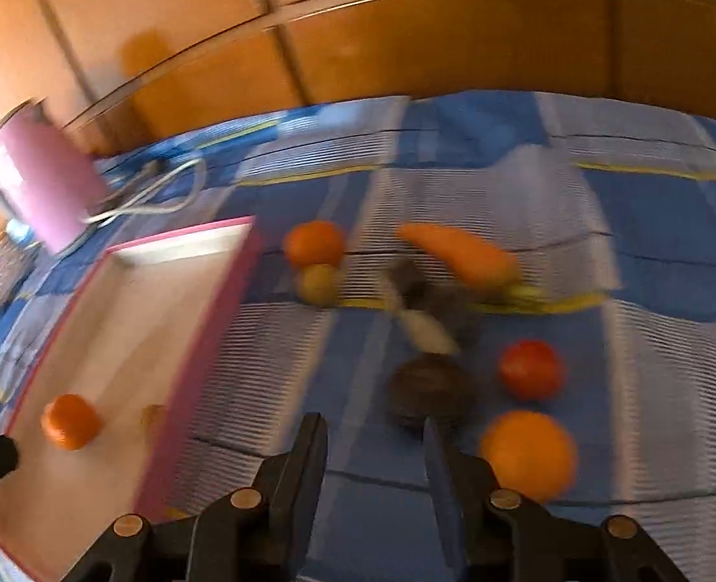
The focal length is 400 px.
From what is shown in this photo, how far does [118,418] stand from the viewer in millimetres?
228

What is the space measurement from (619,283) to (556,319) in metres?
0.042

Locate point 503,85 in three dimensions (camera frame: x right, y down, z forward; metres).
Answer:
(0.165, -0.241, 0.393)

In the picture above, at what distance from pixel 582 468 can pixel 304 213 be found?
28.3cm

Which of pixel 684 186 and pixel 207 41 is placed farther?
pixel 207 41

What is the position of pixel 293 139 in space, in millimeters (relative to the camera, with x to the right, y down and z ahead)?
(-77, -179, 438)

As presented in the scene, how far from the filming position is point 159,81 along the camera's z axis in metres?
0.477

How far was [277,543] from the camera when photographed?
6.5 centimetres

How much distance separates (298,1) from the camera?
374mm

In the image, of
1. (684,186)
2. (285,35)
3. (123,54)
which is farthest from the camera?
(123,54)

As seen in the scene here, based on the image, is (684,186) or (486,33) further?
(486,33)

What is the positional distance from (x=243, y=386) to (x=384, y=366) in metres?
0.084

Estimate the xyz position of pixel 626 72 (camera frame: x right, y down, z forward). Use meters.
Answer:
(0.302, -0.258, 0.325)

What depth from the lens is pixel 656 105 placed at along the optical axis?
336mm

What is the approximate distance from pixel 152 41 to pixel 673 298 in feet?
2.141

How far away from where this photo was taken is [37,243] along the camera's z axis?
2.036 feet

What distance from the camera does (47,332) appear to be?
348 mm

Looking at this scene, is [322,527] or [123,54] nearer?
[322,527]

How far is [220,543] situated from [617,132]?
15.89 inches

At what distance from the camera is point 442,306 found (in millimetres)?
188

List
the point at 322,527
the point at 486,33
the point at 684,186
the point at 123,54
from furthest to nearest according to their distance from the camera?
the point at 123,54 > the point at 486,33 > the point at 684,186 > the point at 322,527

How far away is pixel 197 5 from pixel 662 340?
22.93 inches

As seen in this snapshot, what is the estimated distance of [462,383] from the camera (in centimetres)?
16.8
